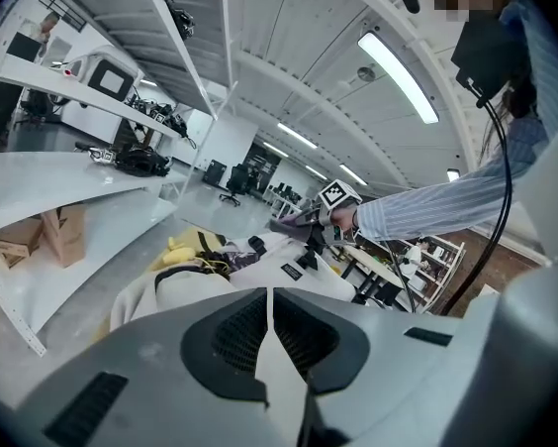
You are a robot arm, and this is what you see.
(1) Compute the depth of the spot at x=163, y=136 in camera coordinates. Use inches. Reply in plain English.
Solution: From where the picture was taken, the spot at x=163, y=136 is about 56.4 in away.
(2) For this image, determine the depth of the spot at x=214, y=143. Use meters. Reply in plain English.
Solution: The depth of the spot at x=214, y=143 is 4.572 m.
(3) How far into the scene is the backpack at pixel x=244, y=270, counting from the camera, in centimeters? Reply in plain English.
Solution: The depth of the backpack at pixel x=244, y=270 is 27.4 cm.
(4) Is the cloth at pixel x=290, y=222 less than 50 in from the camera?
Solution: yes
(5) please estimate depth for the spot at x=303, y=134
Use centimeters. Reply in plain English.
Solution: From where the picture was taken, the spot at x=303, y=134 is about 421.4 cm away.
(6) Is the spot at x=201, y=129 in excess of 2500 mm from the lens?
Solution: yes
